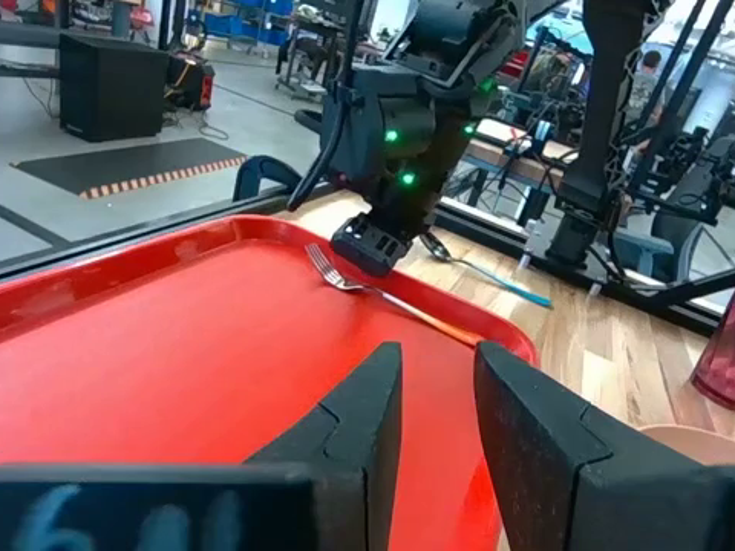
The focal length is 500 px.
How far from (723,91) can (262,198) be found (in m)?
5.043

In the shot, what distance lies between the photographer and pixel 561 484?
2.43 inches

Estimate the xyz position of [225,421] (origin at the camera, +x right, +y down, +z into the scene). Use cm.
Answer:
(-9.0, 9.3, 32.0)

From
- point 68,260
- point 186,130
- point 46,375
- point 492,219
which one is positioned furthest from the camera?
point 186,130

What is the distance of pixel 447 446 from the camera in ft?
1.141

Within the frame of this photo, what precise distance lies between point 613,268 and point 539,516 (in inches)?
29.47

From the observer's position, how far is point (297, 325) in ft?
1.432

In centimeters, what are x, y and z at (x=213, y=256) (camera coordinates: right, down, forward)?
(-15.3, -1.9, 50.7)

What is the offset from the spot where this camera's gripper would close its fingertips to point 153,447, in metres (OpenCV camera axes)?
(-0.139, 0.079, 0.181)

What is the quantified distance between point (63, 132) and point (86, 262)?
3.383m

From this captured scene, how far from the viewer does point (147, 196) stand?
107.48 inches

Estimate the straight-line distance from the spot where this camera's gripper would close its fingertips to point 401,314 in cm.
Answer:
39.3

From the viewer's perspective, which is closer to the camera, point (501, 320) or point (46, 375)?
point (46, 375)

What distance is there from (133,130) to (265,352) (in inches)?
140.83

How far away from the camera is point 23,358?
32.5 cm

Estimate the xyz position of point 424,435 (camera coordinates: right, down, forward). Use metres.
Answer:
(0.042, 0.115, 0.352)

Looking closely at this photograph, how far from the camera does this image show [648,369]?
53.5 cm

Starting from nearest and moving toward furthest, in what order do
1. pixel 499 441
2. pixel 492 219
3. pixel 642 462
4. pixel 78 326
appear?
pixel 642 462, pixel 499 441, pixel 78 326, pixel 492 219

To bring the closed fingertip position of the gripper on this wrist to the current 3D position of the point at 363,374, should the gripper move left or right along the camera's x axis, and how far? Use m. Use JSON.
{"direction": "left", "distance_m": 0.018}

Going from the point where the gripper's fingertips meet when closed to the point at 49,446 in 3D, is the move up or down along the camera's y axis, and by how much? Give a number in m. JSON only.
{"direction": "down", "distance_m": 0.072}

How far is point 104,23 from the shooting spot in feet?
12.181

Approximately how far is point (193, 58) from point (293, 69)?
5.462ft

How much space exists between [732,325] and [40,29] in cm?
408.4

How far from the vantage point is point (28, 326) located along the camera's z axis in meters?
0.349

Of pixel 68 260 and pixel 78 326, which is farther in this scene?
pixel 68 260

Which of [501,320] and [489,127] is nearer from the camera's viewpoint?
[501,320]

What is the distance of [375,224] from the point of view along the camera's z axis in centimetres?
44.4
